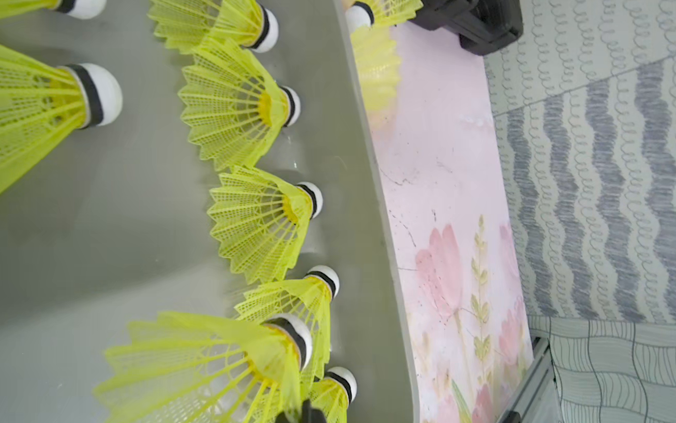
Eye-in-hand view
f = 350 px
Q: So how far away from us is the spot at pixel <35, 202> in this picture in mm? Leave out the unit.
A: 142
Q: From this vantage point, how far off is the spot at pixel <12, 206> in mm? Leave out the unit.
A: 135
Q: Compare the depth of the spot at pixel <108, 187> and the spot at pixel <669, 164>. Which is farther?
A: spot at pixel <669, 164>
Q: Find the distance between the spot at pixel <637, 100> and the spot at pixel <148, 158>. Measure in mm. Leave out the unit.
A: 654
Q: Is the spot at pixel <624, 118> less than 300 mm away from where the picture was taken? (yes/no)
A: No.
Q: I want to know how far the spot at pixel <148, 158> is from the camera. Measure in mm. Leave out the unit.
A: 181
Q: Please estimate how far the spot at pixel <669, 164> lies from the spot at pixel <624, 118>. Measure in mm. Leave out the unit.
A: 81
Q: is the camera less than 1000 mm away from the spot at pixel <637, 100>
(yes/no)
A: Yes.
